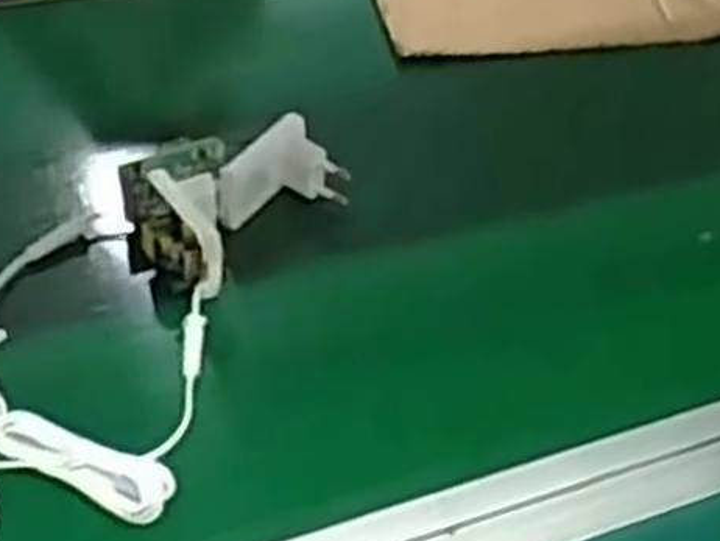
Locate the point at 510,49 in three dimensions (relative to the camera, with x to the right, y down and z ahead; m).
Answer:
(0.094, -0.139, 0.725)

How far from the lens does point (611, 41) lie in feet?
2.410

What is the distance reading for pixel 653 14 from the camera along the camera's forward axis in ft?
2.444

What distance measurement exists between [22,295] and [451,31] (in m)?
0.304

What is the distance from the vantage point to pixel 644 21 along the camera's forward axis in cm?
74.0

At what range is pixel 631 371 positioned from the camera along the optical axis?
131.1 centimetres

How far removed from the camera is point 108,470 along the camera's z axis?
0.478 meters

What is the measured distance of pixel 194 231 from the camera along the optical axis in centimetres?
54.7

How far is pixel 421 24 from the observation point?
721mm

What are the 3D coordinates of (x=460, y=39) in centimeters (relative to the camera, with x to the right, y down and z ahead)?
(6.2, -14.4, 71.9)

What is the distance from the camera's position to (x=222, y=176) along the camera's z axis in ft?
1.906

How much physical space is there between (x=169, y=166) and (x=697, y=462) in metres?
0.286

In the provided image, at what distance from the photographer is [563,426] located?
137.9cm

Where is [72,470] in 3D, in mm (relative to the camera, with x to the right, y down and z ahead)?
(-113, 78, 481)

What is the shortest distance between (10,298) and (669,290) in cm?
84.1

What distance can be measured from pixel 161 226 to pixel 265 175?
0.069 m
